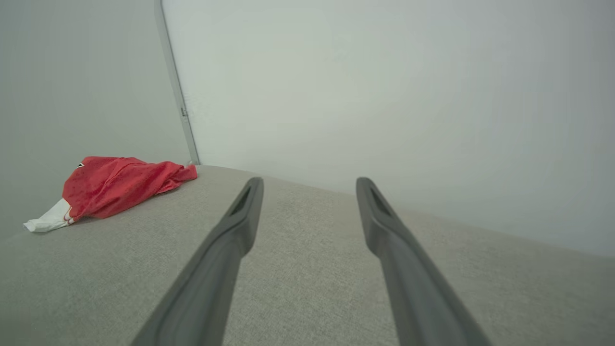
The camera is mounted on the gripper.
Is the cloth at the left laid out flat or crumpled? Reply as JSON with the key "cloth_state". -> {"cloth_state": "crumpled"}
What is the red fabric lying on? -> The grey speckled surface
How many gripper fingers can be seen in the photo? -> Two gripper fingers can be seen.
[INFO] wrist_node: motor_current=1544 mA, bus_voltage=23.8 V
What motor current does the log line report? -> The log line reports a motor current of 1544 mA.
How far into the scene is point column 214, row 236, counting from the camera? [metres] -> 0.076 meters.
